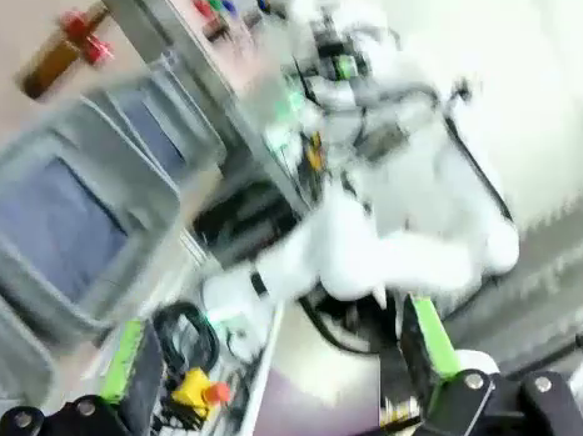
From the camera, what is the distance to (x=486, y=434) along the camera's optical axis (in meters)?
0.092

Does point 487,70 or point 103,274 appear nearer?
point 103,274

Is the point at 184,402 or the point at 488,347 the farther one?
the point at 488,347

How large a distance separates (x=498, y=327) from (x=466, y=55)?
2104mm

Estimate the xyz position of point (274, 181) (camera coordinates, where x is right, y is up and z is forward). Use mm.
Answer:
(-73, 158, 1976)

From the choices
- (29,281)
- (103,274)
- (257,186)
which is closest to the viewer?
(29,281)

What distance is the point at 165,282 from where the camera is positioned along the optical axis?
2.996 feet

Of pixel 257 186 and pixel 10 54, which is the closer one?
pixel 10 54

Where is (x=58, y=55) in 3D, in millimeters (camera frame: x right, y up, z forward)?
(-338, 236, 567)

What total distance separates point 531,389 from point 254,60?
2362 millimetres

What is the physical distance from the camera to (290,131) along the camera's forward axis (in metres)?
2.056

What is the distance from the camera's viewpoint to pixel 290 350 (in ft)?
3.639

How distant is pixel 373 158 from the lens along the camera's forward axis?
2.942m

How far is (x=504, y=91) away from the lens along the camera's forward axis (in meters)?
3.220

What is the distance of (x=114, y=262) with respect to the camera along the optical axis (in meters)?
0.600

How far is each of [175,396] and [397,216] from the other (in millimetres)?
3016

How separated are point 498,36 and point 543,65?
45.2cm

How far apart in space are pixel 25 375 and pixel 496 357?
10.912 feet

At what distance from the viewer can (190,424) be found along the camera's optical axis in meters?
0.745

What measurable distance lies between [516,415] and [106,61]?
94.0cm

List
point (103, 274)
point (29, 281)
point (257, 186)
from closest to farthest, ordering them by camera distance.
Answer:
point (29, 281) < point (103, 274) < point (257, 186)

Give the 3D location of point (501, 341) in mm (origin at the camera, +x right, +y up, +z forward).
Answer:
(1598, -946, 3110)

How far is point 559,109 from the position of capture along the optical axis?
125.95 inches
